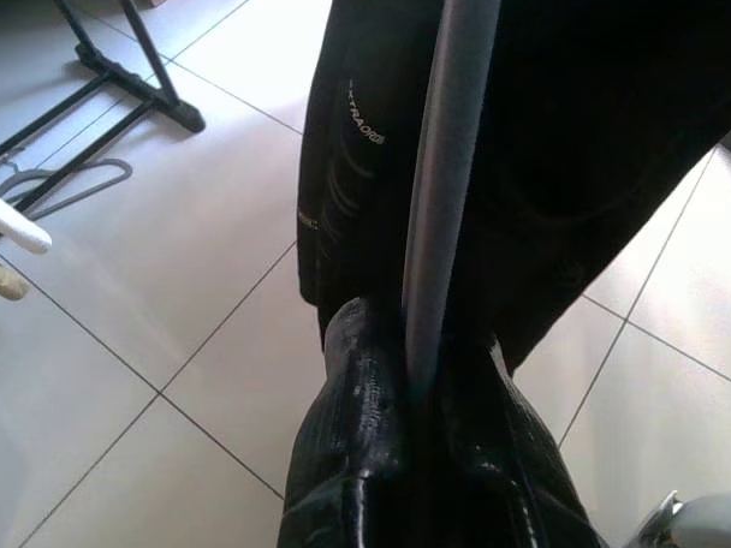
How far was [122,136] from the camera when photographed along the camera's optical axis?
103.4 cm

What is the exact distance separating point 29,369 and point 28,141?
507mm

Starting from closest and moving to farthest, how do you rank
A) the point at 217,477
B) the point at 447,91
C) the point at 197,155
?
the point at 447,91 < the point at 217,477 < the point at 197,155

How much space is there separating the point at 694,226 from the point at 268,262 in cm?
82.4

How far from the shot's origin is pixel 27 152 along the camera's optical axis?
1023 millimetres

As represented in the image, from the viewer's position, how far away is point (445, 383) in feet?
0.215

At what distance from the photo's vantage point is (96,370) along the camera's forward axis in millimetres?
823

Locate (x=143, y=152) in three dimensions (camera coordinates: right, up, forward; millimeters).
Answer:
(-455, 250, 1017)

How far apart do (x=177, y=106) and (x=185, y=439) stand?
2.156ft

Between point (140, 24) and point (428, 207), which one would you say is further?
point (140, 24)

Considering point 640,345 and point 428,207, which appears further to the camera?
point 640,345

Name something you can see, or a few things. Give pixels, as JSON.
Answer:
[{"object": "grey hanger", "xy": [450, 171]}]

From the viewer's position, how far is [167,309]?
34.28 inches

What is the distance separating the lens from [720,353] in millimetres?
853

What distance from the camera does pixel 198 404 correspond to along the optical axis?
0.801m

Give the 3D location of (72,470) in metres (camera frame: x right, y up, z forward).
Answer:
(-0.451, -0.303, 0.755)

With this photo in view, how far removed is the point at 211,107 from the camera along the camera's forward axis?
1071mm

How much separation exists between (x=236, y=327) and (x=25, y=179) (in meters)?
0.549
